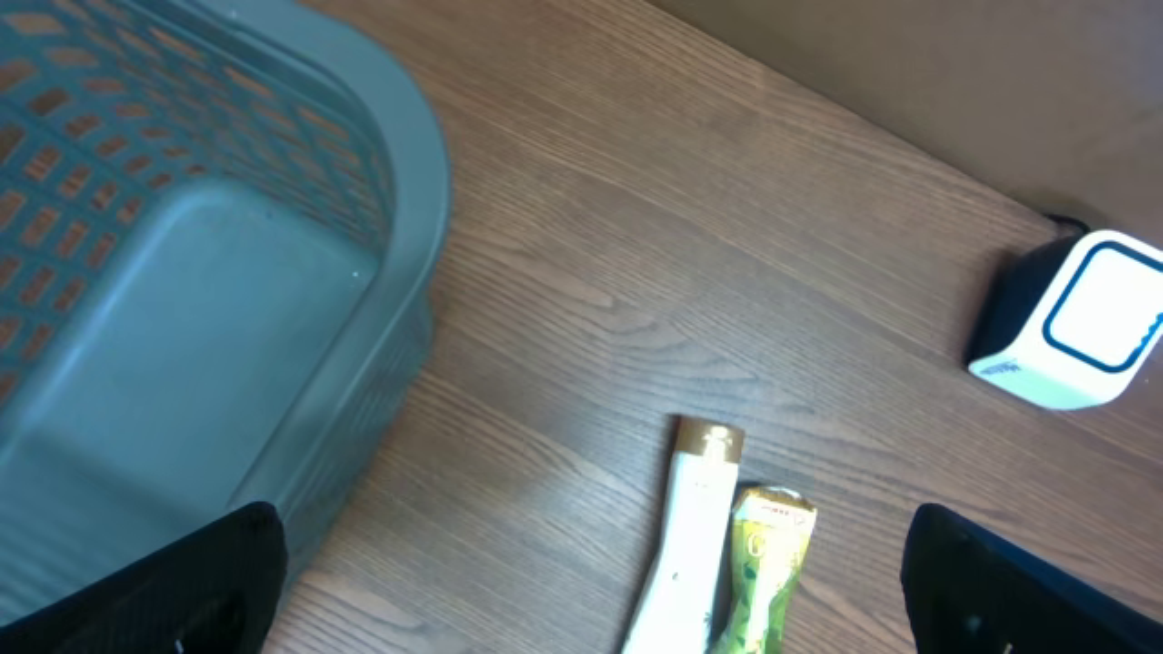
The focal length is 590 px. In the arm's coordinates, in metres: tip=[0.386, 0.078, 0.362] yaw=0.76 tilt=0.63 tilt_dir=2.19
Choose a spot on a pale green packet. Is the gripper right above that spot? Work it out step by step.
Pale green packet: at (773, 516)
Going straight down, the gripper lands at: (533, 451)
Gap right in the image ~ 0.169 m
Gap up in the image ~ -0.043 m
Image right, in the arm's axes = (cos(yaw), sin(yaw)) = (cos(0.76), sin(0.76)) = (0.725, 0.689)
Image up, in the arm's axes = (-sin(yaw), cos(yaw)) = (-0.689, 0.725)
Move = gap right * image right + gap up * image up = 0.169 * (0.725, 0.689) + (-0.043) * (-0.689, 0.725) = (0.152, 0.085) m
Target = tip + move = (0.386, 0.078) + (0.152, 0.085) = (0.538, 0.163) m
Distance to move = sqrt(0.152**2 + 0.085**2) = 0.174 m
Lined up (within 0.02 m)? 0.174 >= 0.02, so no
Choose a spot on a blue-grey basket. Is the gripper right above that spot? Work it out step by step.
Blue-grey basket: at (244, 318)
Going straight down, the gripper lands at: (533, 451)
Gap right in the image ~ -0.220 m
Gap up in the image ~ 0.097 m
Image right, in the arm's axes = (cos(yaw), sin(yaw)) = (cos(0.76), sin(0.76)) = (0.725, 0.689)
Image up, in the arm's axes = (-sin(yaw), cos(yaw)) = (-0.689, 0.725)
Move = gap right * image right + gap up * image up = -0.220 * (0.725, 0.689) + 0.097 * (-0.689, 0.725) = (-0.226, -0.081) m
Target = tip + move = (0.386, 0.078) + (-0.226, -0.081) = (0.160, -0.003) m
Distance to move = sqrt((-0.226)**2 + (-0.081)**2) = 0.240 m
Lined up (within 0.02 m)? 0.240 >= 0.02, so no
